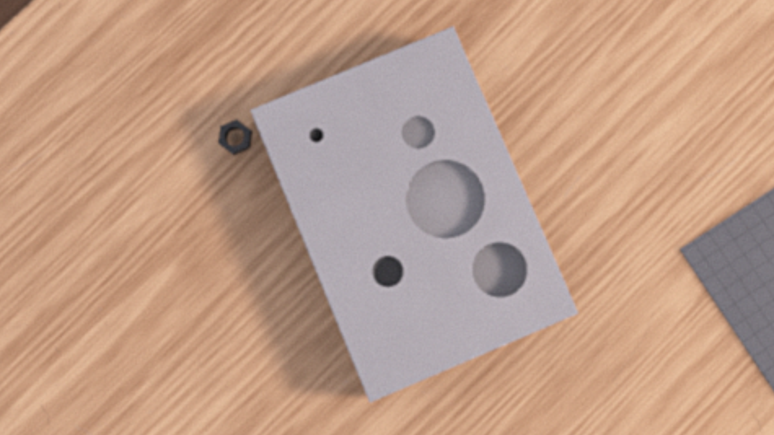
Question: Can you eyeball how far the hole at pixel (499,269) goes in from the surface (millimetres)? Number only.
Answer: 14

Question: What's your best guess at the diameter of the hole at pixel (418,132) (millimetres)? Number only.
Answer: 17

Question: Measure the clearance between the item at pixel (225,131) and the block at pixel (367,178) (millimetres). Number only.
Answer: 6

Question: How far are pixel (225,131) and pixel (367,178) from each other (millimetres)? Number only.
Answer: 91

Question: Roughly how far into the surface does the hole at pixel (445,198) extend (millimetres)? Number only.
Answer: 9

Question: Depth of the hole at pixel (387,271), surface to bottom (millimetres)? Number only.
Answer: 28

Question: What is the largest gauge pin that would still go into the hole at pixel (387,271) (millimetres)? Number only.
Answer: 15

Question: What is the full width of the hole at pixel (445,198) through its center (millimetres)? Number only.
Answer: 39

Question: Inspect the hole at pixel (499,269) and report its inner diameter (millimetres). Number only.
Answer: 27

